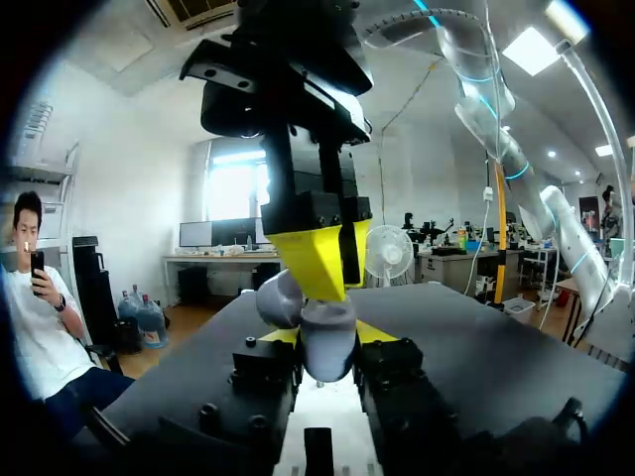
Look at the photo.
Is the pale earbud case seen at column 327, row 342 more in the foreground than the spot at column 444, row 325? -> Yes.
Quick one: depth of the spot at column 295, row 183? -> About 7.2 cm.
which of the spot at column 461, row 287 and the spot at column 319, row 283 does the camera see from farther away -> The spot at column 461, row 287.
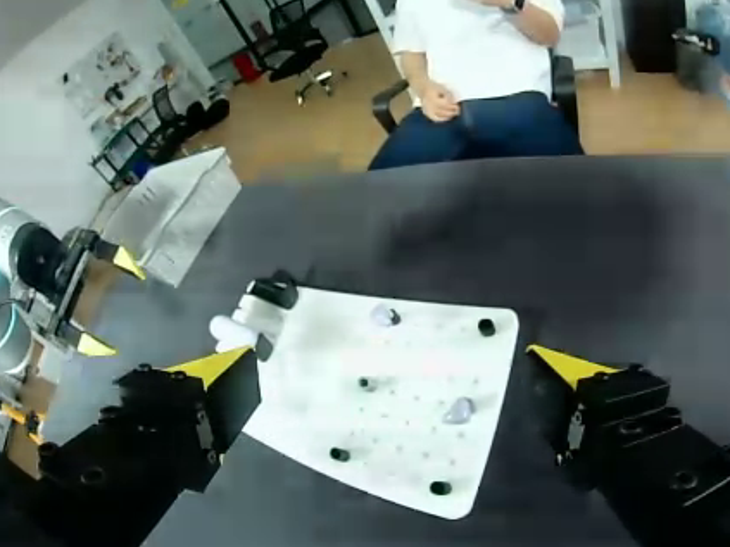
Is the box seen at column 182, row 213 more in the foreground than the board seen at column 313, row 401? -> No.
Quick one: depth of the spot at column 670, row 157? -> About 25.6 cm.
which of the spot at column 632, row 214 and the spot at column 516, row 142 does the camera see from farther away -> The spot at column 516, row 142.
